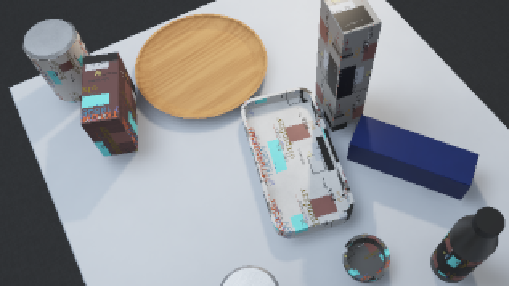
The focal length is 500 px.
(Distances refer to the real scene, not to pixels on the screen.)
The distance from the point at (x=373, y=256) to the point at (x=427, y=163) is 143 mm.
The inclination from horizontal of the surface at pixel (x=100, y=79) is 0 deg.
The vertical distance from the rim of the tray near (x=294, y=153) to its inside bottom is 20 mm.
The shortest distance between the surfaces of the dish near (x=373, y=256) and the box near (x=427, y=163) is 101 mm.
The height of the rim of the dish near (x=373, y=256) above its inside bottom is 16 mm.
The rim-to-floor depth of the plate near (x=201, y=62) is 13 mm.
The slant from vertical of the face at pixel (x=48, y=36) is 90 deg.
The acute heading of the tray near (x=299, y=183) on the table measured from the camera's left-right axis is 76 deg.
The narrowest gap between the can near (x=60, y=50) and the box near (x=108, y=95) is 11 mm.
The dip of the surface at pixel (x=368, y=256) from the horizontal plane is 0 deg.
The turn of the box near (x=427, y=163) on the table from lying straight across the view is 25 deg.
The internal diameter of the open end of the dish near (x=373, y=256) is 50 mm.
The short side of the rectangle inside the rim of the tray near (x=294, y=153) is 102 mm.
